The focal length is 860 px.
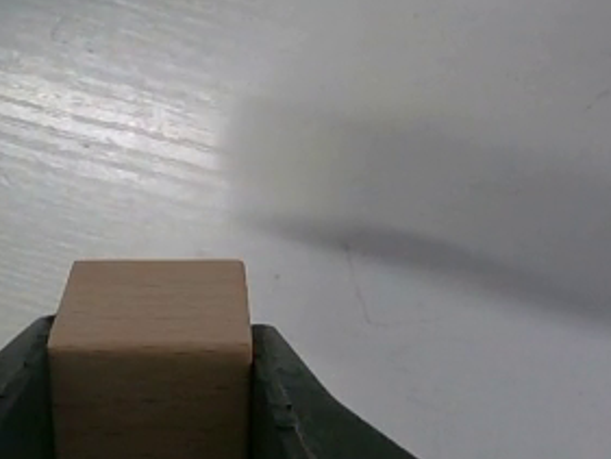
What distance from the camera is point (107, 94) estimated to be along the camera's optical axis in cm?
19.1

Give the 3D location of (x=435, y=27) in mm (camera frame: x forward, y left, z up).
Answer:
(177, -26, 41)

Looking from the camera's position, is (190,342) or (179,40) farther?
(179,40)

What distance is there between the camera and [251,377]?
0.125 meters

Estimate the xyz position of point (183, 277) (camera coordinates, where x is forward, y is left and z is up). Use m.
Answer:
(0.142, 0.021, -0.008)

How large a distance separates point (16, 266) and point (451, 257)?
10.7 cm

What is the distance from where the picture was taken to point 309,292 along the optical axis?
0.202 meters

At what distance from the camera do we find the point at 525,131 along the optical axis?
18.2 centimetres

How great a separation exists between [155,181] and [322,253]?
0.138 ft

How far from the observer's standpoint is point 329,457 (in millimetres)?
88

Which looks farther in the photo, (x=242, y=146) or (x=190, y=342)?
(x=242, y=146)

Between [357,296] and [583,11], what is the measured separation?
7.6 centimetres

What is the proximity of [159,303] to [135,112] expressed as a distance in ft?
0.235

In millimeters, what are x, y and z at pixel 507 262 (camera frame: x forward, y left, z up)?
(193, -43, -7)

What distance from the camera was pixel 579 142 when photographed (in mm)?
181

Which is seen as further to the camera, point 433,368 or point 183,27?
point 433,368

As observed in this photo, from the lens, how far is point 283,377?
115mm

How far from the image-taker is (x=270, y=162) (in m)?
0.192

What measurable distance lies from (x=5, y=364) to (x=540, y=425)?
5.28 inches

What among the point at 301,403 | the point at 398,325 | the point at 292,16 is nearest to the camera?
the point at 301,403

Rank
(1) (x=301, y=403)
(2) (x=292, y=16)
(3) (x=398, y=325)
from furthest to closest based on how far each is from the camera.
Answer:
(3) (x=398, y=325), (2) (x=292, y=16), (1) (x=301, y=403)

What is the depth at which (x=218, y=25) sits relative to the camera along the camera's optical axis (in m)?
0.182

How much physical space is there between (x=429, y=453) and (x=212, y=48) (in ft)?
0.360
